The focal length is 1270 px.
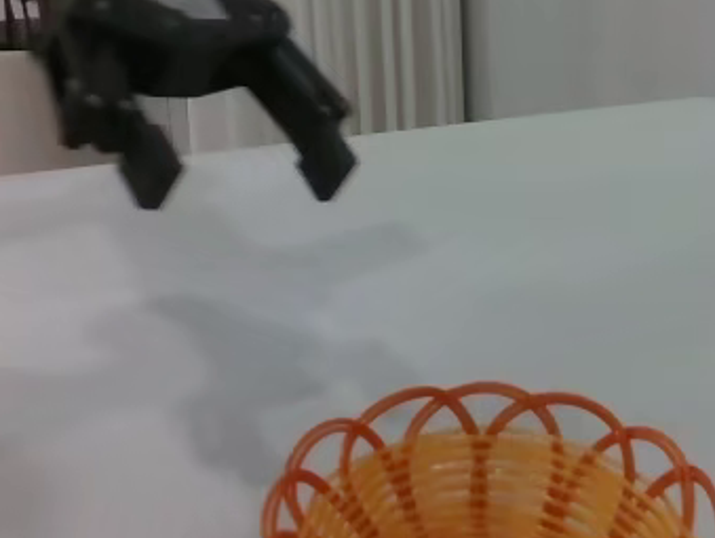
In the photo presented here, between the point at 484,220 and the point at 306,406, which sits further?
the point at 484,220

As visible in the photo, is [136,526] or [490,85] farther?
[490,85]

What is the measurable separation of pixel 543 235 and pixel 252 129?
104.8cm

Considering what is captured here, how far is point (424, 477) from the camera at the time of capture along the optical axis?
0.393m

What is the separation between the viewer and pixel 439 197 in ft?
2.397

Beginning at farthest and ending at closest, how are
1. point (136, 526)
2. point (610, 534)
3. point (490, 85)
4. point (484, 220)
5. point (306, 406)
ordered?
point (490, 85), point (484, 220), point (306, 406), point (136, 526), point (610, 534)

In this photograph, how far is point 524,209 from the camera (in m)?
0.704

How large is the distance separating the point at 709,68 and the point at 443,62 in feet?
2.143

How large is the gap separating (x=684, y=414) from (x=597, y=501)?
0.374 ft

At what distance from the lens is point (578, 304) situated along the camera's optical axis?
580 mm

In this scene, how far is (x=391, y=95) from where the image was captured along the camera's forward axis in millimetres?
1666

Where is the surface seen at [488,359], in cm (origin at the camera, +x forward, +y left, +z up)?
(53.2, -5.5, -3.8)

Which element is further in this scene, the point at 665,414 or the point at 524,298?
the point at 524,298

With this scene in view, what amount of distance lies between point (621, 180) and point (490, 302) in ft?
0.632

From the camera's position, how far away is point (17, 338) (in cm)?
58.2

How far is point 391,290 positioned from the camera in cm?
60.8

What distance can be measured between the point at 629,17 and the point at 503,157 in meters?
0.425

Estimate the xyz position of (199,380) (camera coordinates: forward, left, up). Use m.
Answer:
(0.533, 0.064, -0.046)

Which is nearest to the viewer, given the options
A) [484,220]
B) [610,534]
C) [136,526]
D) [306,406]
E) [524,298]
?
[610,534]

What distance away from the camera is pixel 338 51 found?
163.8cm

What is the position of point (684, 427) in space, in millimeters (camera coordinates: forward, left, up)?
(472, -121, -59)

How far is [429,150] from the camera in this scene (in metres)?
0.816

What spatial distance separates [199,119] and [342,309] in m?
1.134
